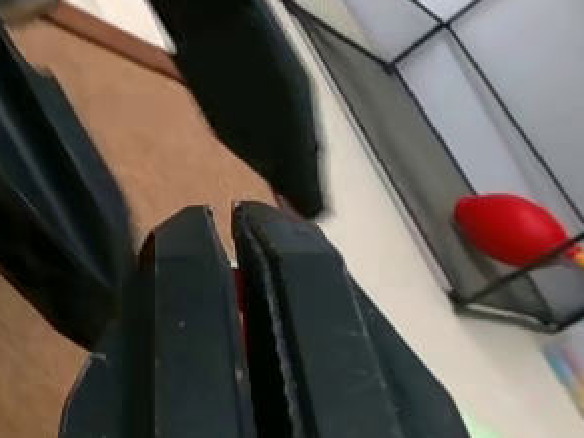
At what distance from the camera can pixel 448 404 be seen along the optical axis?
0.236 feet

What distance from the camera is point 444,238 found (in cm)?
56.5

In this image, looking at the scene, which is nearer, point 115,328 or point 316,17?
point 115,328

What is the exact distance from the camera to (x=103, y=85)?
304mm

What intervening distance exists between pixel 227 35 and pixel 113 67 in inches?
5.96

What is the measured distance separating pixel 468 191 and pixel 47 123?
567 millimetres

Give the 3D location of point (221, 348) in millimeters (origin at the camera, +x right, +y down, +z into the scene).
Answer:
(-6, 11, 69)

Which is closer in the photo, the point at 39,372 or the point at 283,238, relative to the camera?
the point at 283,238

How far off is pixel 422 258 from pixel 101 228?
1.379ft

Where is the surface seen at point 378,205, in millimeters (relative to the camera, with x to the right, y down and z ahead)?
(52, -9, 516)

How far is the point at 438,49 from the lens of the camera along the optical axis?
682 mm

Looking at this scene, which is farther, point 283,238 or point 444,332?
point 444,332

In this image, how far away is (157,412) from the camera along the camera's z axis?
6.2 cm

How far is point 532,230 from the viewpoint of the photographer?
583 mm

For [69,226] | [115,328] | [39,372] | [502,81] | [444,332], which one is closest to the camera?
[115,328]

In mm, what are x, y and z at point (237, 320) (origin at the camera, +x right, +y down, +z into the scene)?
(-5, 9, 73)

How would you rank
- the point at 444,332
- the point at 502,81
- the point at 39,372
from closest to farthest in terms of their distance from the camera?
1. the point at 39,372
2. the point at 444,332
3. the point at 502,81

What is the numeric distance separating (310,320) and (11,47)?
0.07m

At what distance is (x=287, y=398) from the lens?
0.07 metres

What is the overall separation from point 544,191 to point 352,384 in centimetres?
58.4

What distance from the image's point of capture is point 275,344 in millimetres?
72

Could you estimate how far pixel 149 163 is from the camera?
0.30 m

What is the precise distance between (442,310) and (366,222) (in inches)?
2.74
